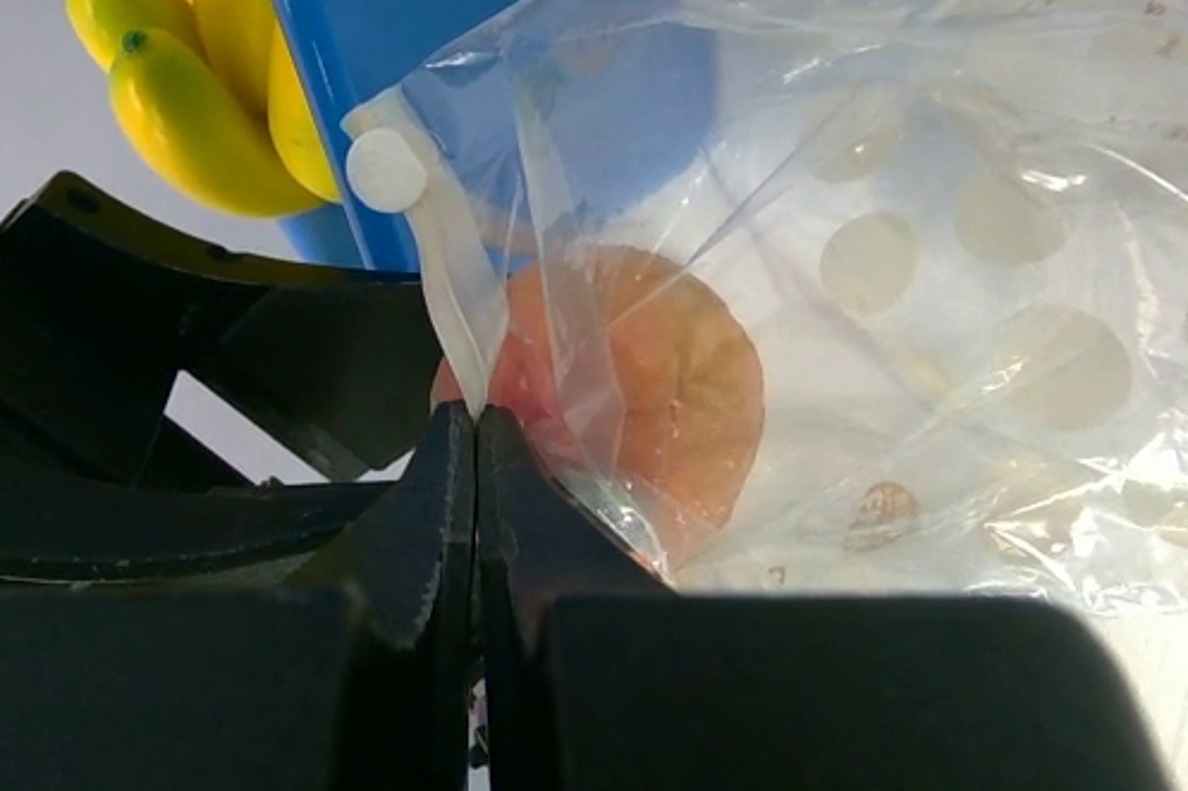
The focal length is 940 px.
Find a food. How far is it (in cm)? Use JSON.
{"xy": [687, 369], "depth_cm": 16.7}
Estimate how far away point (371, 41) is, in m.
0.204
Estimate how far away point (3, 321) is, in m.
0.185
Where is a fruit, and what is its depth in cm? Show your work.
Location: (187, 127)
Endpoints: (162, 176), (238, 103)
Size in the image = sqrt((238 - 162)^2 + (176 - 103)^2) = 105 px
True size: about 3.0 cm
Distance from the camera = focal length * true size / size in the image = 940 * 3.0 / 105 = 26.9 cm
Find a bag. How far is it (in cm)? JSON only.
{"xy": [825, 218], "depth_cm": 20.9}
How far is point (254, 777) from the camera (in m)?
0.034
